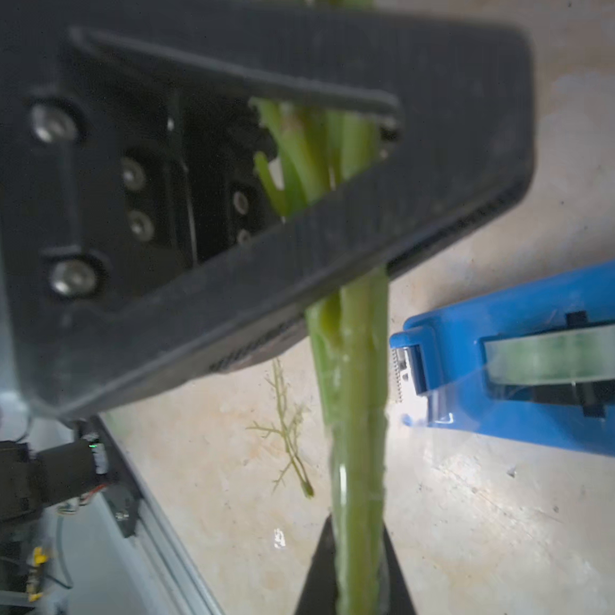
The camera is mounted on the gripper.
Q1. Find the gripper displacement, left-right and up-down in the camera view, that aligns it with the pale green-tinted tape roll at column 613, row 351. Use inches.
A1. Right by 2.8 inches, then up by 1.3 inches

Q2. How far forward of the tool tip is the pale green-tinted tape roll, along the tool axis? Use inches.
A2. Roughly 0.9 inches

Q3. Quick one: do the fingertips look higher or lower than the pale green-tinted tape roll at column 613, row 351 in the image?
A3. Lower

